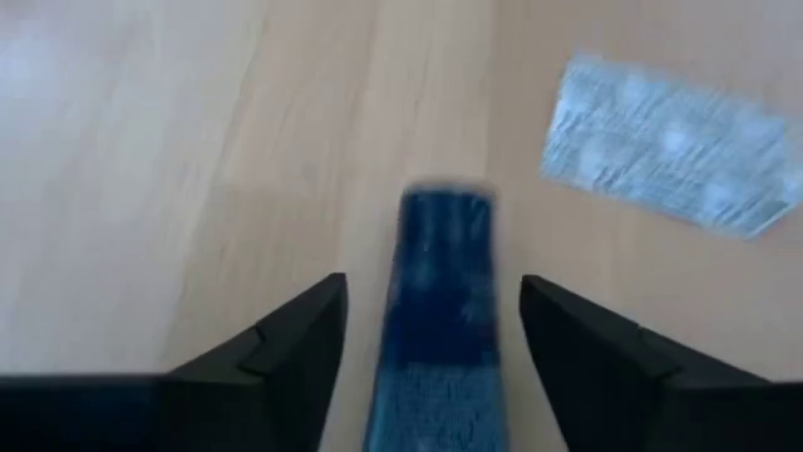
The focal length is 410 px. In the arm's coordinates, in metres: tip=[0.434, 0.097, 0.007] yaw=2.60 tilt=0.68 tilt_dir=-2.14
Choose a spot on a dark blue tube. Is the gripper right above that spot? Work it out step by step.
Dark blue tube: pixel (442, 313)
Spot straight below the gripper: (439, 292)
Error right in the picture ≈ -0.001 m
Error up in the picture ≈ -0.008 m
Picture right, in the arm's axes = (cos(yaw), sin(yaw)) = (cos(2.60), sin(2.60)) = (-0.857, 0.516)
Picture up, in the arm's axes = (-sin(yaw), cos(yaw)) = (-0.516, -0.857)
Move = error right × picture right + error up × picture up = -0.001 × (-0.857, 0.516) + (-0.008) × (-0.516, -0.857) = (0.005, 0.006) m
New position = tip + move = (0.434, 0.097) + (0.005, 0.006) = (0.439, 0.103) m
Distance to move = √(0.005² + 0.006²) = 0.008 m
Lined up (within 0.02 m)? 0.008 < 0.02, so yes
